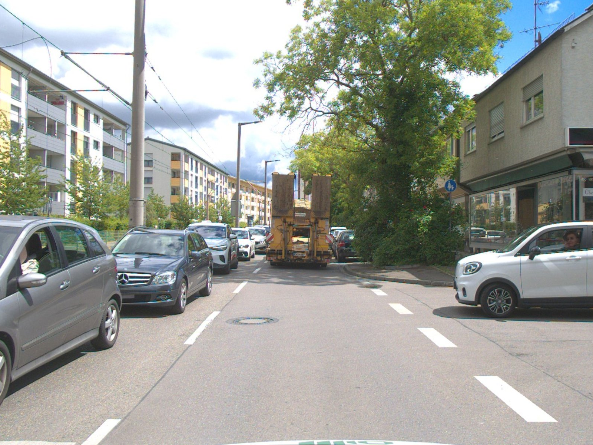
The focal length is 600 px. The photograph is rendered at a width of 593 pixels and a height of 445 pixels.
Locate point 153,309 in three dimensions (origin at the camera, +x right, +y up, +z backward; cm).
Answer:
(-241, -140, -1019)

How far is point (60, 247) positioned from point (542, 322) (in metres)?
7.41

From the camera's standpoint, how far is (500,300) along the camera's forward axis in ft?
33.0

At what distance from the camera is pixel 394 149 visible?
2155 centimetres

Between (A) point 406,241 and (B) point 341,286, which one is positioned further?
(A) point 406,241

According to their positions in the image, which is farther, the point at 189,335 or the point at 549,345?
the point at 189,335

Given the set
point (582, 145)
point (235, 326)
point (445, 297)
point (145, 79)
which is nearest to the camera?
point (235, 326)

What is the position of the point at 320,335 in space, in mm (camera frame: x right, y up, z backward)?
(356, -1593, -8866)

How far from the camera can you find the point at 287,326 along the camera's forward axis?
971 centimetres

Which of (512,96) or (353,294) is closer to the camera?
(353,294)

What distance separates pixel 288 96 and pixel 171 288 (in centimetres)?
1876

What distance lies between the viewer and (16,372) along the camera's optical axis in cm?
527

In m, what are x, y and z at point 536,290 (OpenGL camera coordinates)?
(4.03, -1.08, -9.92)

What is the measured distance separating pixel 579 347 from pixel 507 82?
1556 centimetres

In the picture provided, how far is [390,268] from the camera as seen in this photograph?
2128 cm

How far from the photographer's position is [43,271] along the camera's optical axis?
643 cm

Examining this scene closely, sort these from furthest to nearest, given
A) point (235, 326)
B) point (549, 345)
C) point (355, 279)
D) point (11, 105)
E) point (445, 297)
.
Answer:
1. point (11, 105)
2. point (355, 279)
3. point (445, 297)
4. point (235, 326)
5. point (549, 345)

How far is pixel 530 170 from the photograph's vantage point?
64.4 feet

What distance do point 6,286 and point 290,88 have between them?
1899 cm

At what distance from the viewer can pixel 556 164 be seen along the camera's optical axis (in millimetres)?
17700

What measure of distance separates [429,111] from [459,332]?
14.3m

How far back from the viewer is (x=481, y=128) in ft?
80.3

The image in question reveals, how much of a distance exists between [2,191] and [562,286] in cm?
3646
